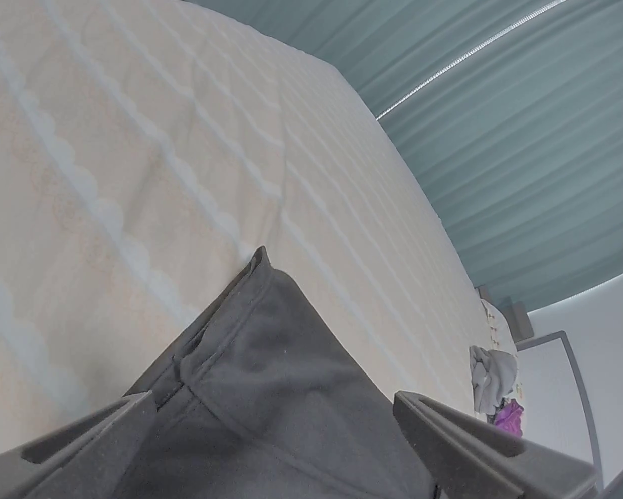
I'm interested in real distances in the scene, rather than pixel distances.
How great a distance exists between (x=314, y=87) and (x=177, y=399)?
724 mm

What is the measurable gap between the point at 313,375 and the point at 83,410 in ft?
0.500

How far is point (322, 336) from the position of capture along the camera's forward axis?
0.703 feet

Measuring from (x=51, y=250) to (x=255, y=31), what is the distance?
0.693 m

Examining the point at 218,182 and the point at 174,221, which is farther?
the point at 218,182

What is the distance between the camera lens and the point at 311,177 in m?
0.349

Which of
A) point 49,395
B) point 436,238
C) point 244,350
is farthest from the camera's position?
point 436,238

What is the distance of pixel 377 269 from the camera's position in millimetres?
387

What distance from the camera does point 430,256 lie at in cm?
72.6

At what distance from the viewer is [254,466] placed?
117 mm

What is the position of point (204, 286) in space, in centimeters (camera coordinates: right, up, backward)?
(-7.0, -2.4, -16.2)

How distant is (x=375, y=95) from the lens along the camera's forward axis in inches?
57.44

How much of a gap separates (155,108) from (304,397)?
27.1 cm

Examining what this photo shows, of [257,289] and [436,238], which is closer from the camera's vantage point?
[257,289]

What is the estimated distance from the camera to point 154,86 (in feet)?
0.671

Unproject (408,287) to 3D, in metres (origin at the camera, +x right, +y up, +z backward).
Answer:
(0.177, -0.066, -0.460)

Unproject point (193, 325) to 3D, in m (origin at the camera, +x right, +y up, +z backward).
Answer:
(-0.071, -0.046, -0.144)

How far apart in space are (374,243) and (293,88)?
1.151 feet

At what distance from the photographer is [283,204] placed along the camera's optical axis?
0.887 ft

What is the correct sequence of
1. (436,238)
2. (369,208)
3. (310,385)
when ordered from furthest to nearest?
(436,238) > (369,208) > (310,385)

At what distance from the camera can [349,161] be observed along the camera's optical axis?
0.511 meters

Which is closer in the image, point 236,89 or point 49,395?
point 49,395

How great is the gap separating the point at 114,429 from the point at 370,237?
40.3 centimetres
